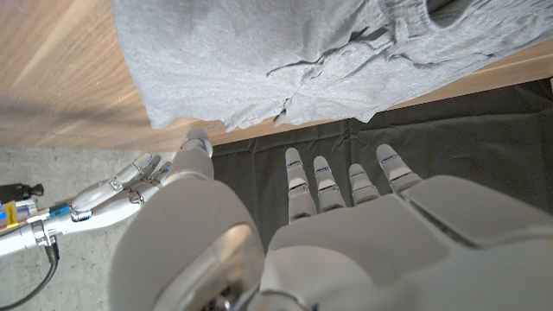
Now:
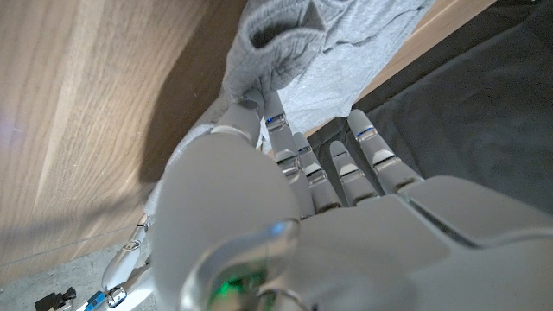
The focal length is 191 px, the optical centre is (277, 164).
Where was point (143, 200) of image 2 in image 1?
[130, 123]
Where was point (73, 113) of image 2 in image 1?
[89, 17]
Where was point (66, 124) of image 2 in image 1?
[76, 24]
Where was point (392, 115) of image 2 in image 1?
[391, 143]
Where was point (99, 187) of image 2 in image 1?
[89, 94]
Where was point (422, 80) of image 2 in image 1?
[431, 125]
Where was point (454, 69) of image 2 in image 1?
[460, 128]
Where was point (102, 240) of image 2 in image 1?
[73, 140]
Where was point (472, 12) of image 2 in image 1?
[501, 85]
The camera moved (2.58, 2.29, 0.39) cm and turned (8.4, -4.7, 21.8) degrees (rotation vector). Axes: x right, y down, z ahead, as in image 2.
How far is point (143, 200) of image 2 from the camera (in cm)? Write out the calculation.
In image 1: (130, 123)
Lens distortion: small
Without the rotation = (130, 123) rotated by (-8.4, 4.7, -21.8) degrees = (154, 203)
Disparity in x = 154 - 143 = 11 px
Pixels from centre = 154 - 277 = -123 px
Depth = (focal length * move right - pixels from centre * move ahead) / disparity = (191 * 2.58 - (-123) * 0.39) / 11 = (492.78 - (-47.97)) / 11 = 540.75 / 11 = 49.2 cm
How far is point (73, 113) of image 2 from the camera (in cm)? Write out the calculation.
In image 1: (89, 17)
Lens distortion: small, but non-square pixels can throw off triangulation
Depth by eye: about 20.7 cm
